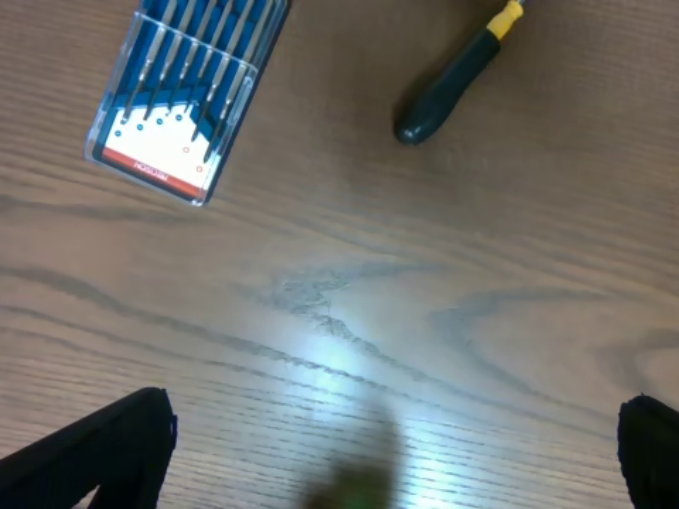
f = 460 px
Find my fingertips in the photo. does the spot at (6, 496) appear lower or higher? Lower
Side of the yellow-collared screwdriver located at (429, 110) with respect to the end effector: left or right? right
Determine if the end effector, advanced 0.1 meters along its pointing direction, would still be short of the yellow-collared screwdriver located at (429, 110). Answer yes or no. Yes
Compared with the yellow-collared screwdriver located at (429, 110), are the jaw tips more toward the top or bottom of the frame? Bottom
